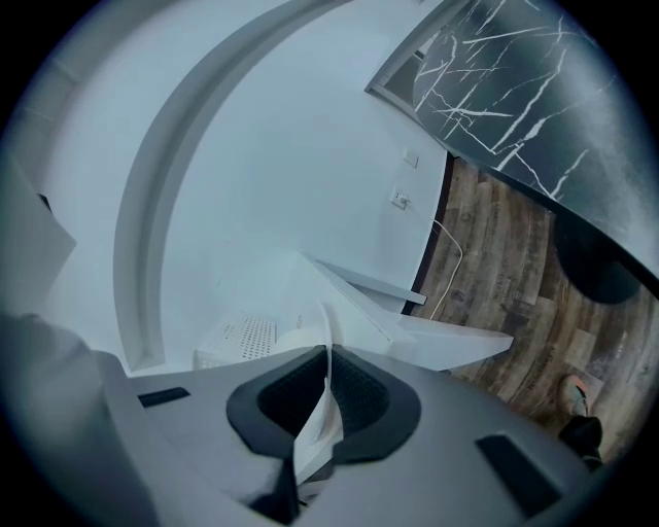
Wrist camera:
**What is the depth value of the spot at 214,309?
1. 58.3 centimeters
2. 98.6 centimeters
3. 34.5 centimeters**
1

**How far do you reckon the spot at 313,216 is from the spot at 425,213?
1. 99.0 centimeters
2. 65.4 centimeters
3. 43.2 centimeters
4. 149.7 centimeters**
2

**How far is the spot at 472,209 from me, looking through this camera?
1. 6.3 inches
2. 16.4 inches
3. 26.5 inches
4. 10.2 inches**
3

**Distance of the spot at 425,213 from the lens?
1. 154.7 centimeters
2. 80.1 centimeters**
2

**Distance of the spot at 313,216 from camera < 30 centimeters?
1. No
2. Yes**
1

